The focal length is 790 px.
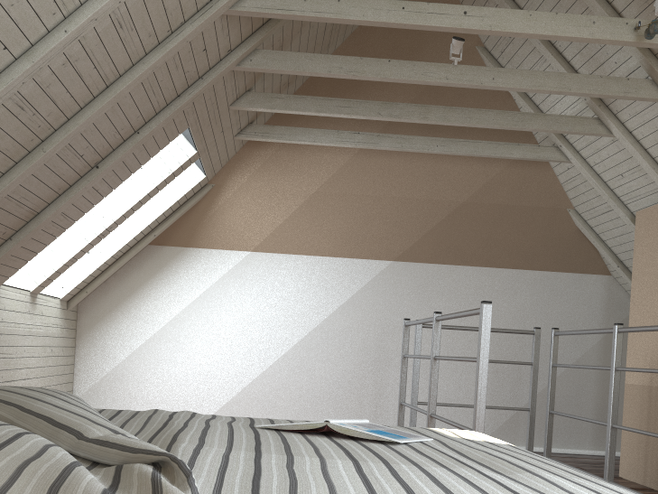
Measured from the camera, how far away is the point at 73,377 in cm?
542

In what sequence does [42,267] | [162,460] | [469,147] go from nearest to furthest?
[162,460], [42,267], [469,147]

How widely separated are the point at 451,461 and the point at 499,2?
12.1ft

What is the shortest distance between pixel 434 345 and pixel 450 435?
1746 mm

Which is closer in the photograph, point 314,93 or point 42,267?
point 42,267

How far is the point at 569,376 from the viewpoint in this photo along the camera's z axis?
5.70m

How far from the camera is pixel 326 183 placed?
540 centimetres

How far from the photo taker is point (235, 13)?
3.14m

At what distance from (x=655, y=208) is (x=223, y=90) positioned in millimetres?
2434

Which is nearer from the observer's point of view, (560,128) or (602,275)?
(560,128)

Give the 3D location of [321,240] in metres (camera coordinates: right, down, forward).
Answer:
(-0.05, -0.04, 5.61)

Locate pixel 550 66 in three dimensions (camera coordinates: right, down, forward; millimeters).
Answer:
(1203, -970, 4557)

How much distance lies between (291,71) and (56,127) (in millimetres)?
1206

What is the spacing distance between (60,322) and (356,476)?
175 inches

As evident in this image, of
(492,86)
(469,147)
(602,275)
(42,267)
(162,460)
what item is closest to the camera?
(162,460)

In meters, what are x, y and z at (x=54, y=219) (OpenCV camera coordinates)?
(-1.27, -0.13, 3.69)

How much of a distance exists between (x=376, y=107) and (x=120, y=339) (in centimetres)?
247

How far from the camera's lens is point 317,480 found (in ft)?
3.02

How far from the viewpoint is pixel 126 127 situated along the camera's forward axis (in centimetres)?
344

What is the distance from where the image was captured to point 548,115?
442 centimetres

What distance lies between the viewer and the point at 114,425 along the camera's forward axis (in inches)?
44.2

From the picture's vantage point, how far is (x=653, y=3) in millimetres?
3561

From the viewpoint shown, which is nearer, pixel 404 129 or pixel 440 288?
pixel 404 129
